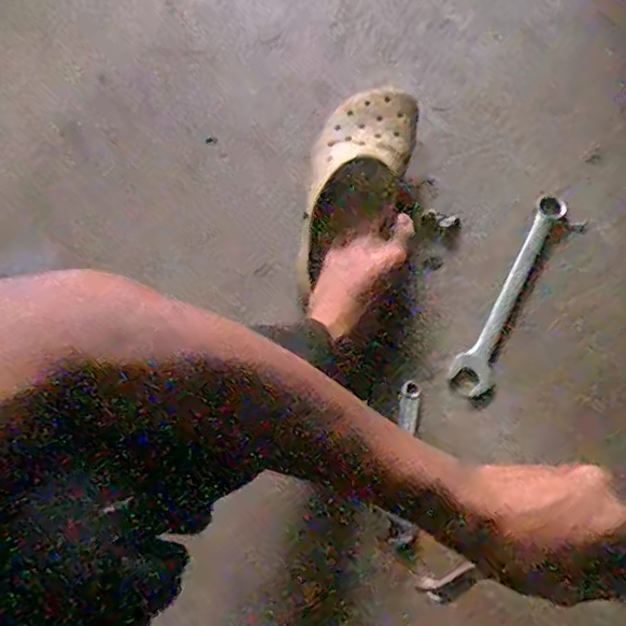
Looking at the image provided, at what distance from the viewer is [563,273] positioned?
0.659 meters

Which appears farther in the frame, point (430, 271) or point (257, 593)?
point (430, 271)

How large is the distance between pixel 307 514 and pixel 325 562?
27mm

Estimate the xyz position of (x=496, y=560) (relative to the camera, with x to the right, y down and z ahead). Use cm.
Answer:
(9.1, 12.4, 30.1)

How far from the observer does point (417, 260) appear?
2.139 ft

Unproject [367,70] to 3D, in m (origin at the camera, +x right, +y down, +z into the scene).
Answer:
(0.074, -0.331, 0.825)

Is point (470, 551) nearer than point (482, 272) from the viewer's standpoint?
Yes

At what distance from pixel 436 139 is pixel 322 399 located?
59.9 centimetres

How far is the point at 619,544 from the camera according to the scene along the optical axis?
29.6 centimetres

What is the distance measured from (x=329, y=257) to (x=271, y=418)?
370mm

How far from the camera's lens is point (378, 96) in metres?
0.663

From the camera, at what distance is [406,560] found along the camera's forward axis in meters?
0.303

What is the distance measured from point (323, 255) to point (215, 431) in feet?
1.295

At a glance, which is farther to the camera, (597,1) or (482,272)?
(597,1)

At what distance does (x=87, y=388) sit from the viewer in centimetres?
21.8

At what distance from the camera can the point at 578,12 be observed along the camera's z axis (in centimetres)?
80.0

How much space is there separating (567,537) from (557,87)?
671mm

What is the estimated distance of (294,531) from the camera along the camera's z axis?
0.287 meters

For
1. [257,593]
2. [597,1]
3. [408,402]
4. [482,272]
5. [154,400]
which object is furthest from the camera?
[597,1]

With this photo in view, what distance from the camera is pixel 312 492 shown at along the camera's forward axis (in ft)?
0.940

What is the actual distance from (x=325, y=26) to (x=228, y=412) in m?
0.779

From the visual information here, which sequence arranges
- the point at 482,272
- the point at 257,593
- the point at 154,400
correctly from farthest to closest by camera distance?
the point at 482,272, the point at 257,593, the point at 154,400

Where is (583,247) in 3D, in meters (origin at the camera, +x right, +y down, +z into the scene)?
(0.298, -0.072, 0.665)
